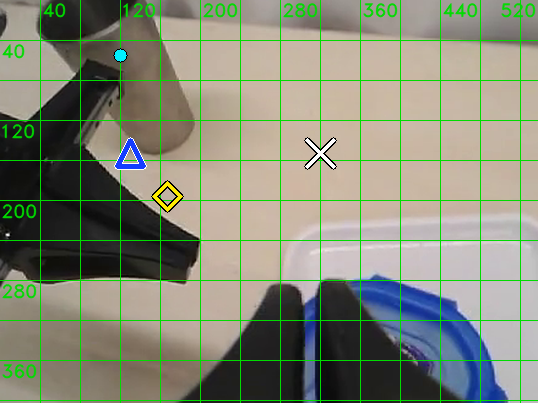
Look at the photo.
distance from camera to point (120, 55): 48.0cm
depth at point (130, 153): 59.5cm
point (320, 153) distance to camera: 53.4cm
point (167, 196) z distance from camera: 55.2cm
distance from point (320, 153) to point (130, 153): 19.2cm
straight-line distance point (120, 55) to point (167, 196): 13.4cm
